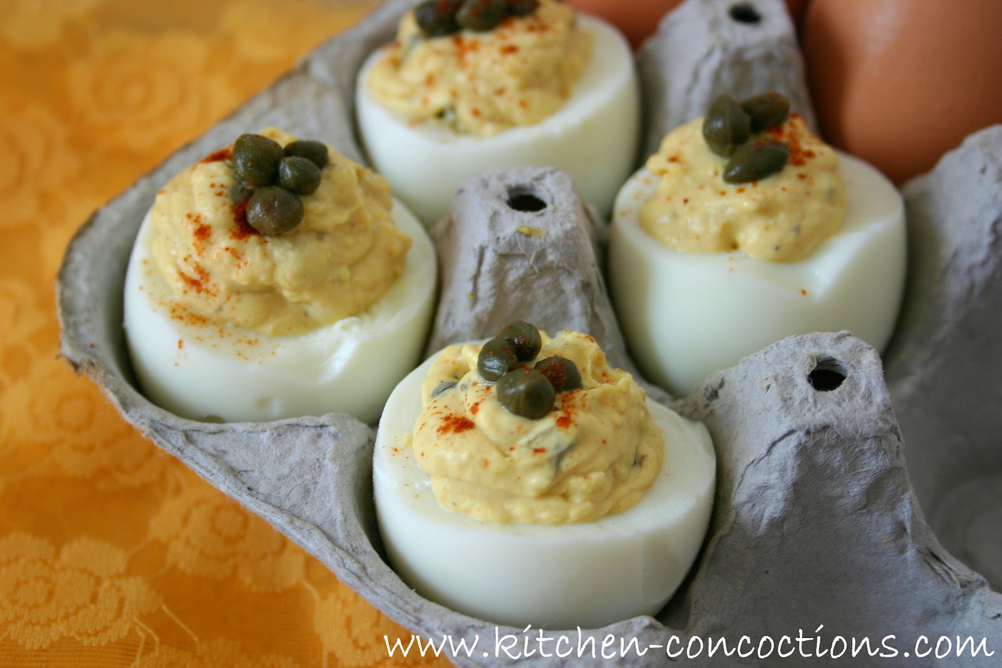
<question>Planning a pinch grasp on the caper cluster located at (523,377): how wide is it? (in millimetres) Return JSON.</question>
<answer>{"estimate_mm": 11}</answer>
<question>how long the white egg white rim located at (532,531) is? (in millimetres) Return JSON.</question>
<answer>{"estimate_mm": 44}</answer>
<question>narrower than 21 mm, the egg white half located at (544,553)? Return JSON.</question>
<answer>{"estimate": false}</answer>
<question>Quick check: how far is the egg white half located at (544,553) from the deviled egg located at (538,485)? (in millimetres) Return JSON.</question>
<answer>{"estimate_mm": 9}</answer>
<question>How long is the green caper located at (756,160)? (in millimetres) Return JSON.</question>
<answer>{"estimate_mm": 11}</answer>
<question>Looking at the green caper located at (756,160), how wide is it? (in millimetres) Return JSON.</question>
<answer>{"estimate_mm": 6}</answer>
<question>Depth check: which is nearer the camera, the green caper located at (756,160) or the white egg white rim located at (532,531)? Return JSON.</question>
<answer>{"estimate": "white egg white rim"}</answer>
